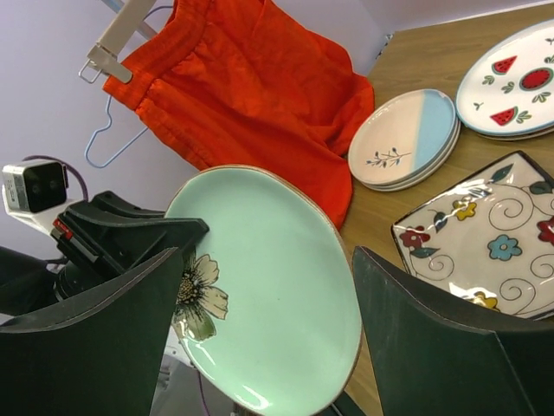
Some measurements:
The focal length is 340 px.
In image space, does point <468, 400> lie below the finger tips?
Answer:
Yes.
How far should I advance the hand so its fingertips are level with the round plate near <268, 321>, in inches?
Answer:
Estimated 0.9 in.
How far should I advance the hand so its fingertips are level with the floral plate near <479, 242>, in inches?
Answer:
Estimated 6.8 in.
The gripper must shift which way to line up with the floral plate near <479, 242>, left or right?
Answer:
The floral plate near <479, 242>? right.
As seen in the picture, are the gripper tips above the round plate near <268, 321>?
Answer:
Yes.
